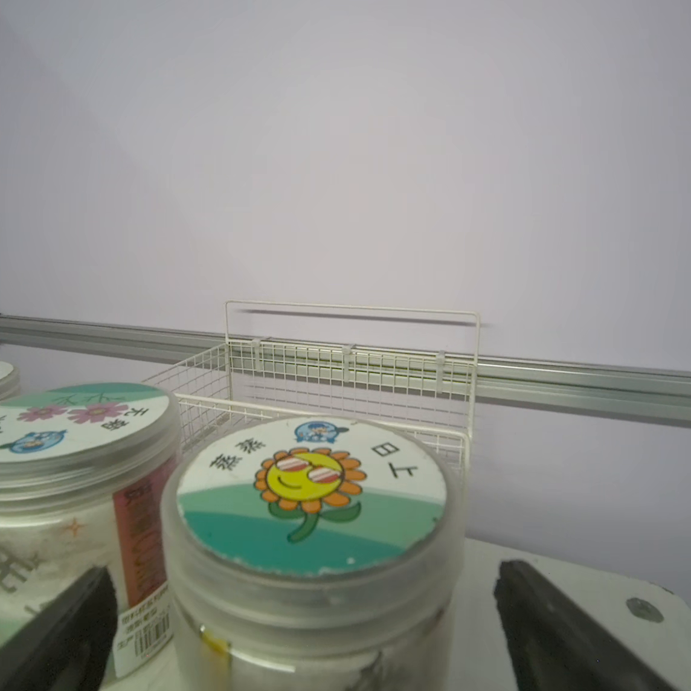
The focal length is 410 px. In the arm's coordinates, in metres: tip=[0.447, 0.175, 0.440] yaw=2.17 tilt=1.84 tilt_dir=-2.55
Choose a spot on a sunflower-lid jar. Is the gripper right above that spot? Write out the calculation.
Sunflower-lid jar: at (311, 502)
Going straight down, the gripper lands at: (306, 585)
Error right in the image ≈ 0.001 m
Error up in the image ≈ 0.010 m
Image right, in the arm's axes = (cos(yaw), sin(yaw)) = (cos(2.17), sin(2.17)) = (-0.564, 0.826)
Image up, in the arm's axes = (-sin(yaw), cos(yaw)) = (-0.826, -0.564)
Move = error right · image right + error up · image up = 0.001 · (-0.564, 0.826) + 0.010 · (-0.826, -0.564) = (-0.009, -0.005) m
Target = tip + move = (0.447, 0.175) + (-0.009, -0.005) = (0.438, 0.170) m
Length of the move = √((-0.009)² + (-0.005)²) = 0.010 m
Lined up (within 0.02 m)? 0.010 < 0.02, so yes
